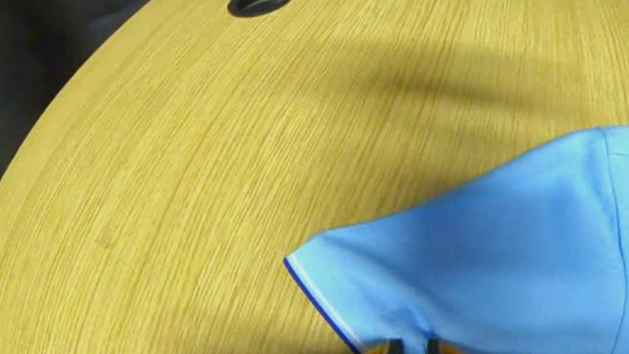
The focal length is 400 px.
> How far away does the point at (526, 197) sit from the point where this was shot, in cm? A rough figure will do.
The camera is 15 cm from the point at (526, 197).
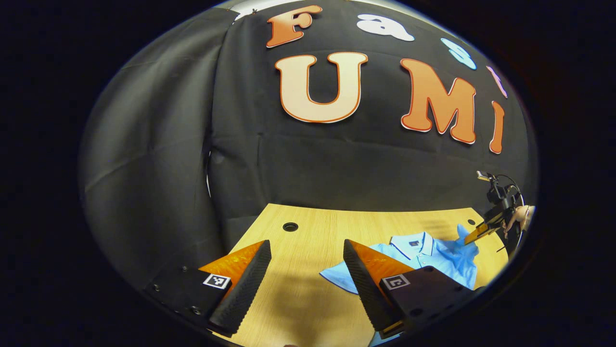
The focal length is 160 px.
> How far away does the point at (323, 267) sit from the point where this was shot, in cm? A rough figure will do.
The camera is 34 cm from the point at (323, 267).
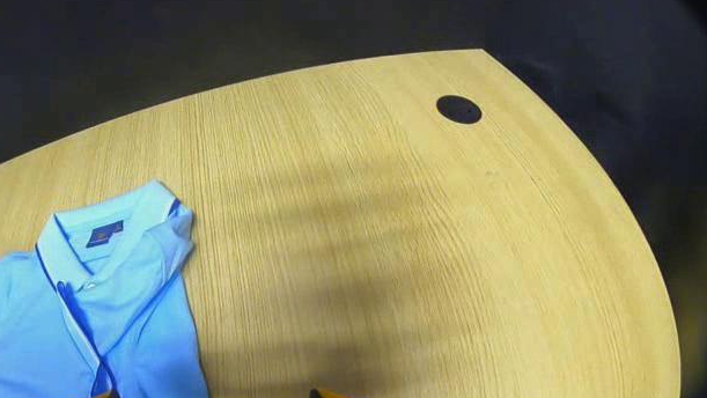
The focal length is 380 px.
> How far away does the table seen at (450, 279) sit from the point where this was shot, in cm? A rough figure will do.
The camera is 29 cm from the table seen at (450, 279).
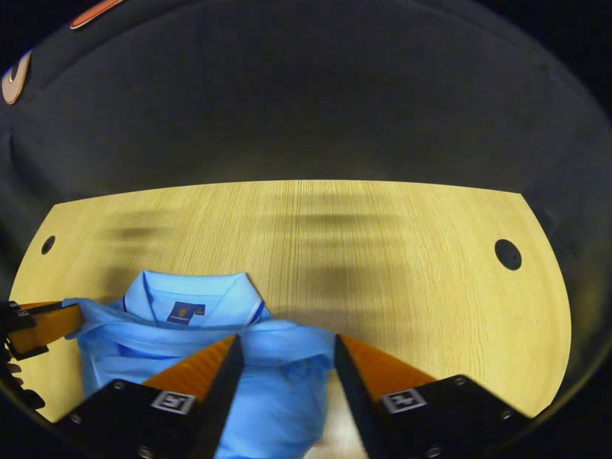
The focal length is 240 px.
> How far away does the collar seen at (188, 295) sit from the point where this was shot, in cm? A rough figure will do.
The camera is 23 cm from the collar seen at (188, 295).
